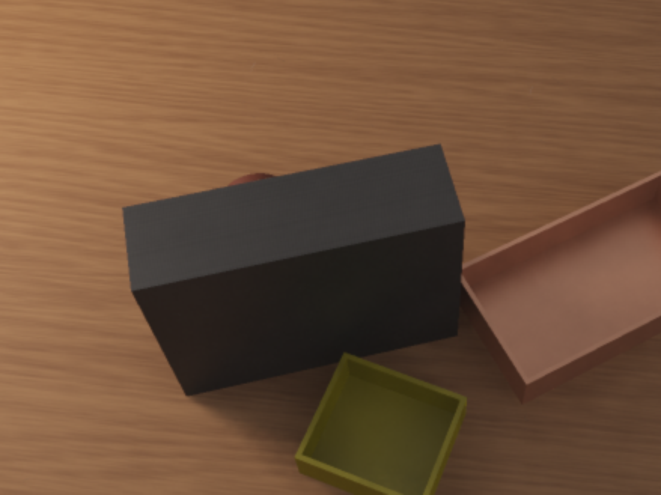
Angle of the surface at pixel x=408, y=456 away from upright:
90°
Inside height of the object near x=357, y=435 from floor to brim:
1.1in
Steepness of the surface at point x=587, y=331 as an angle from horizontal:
0°
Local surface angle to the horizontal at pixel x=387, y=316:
90°
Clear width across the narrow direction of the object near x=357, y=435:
2.8in
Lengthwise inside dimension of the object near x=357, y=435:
3.1in
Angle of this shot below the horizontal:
59°
